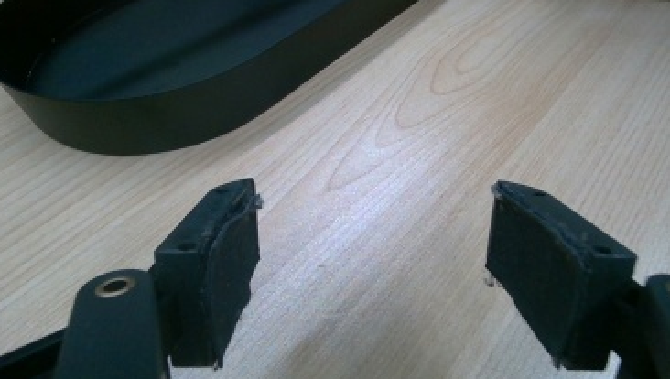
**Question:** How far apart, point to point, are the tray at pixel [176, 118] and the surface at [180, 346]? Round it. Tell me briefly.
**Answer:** roughly 0.11 m

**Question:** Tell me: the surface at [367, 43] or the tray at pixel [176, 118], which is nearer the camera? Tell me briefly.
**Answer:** the tray at pixel [176, 118]

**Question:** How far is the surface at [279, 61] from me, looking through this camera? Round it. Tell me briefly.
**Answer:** Roughly 0.18 m from the viewpoint.

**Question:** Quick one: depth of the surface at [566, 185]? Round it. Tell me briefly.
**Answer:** It's 0.15 m away.

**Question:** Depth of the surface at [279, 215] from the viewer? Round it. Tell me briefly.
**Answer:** Its depth is about 0.15 m.

